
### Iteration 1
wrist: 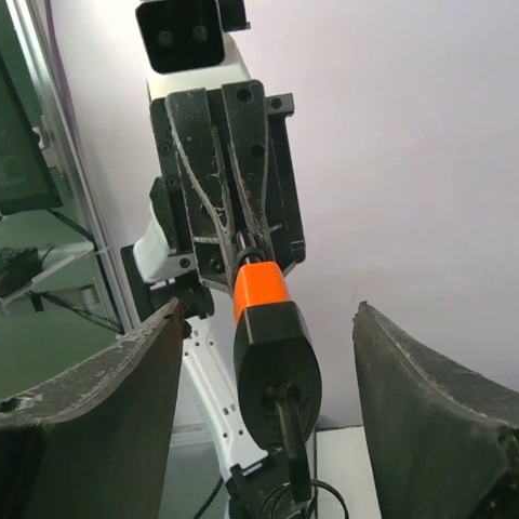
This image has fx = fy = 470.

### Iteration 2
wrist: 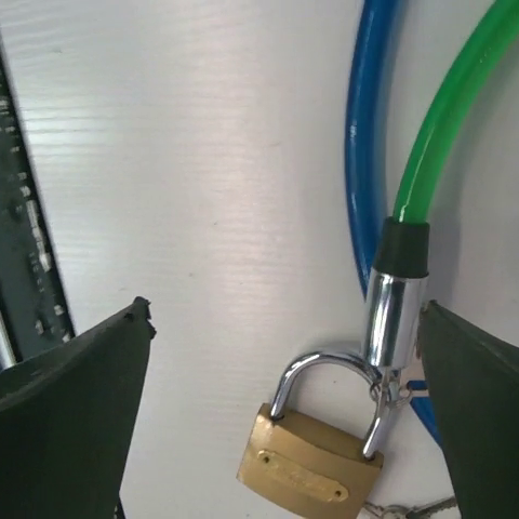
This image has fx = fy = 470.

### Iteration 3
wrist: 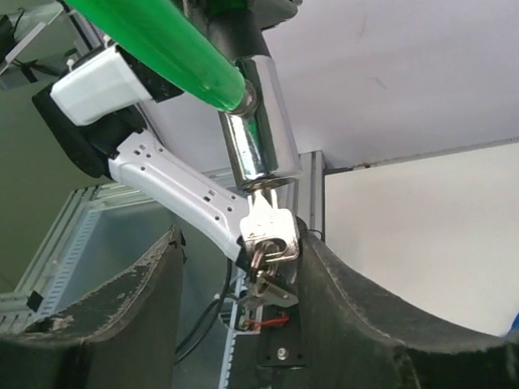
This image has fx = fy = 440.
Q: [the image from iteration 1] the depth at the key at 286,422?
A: approximately 5.1 inches
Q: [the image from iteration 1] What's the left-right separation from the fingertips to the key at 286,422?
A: right 0.2 inches
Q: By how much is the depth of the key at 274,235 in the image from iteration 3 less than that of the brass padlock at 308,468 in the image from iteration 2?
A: 4.1 inches
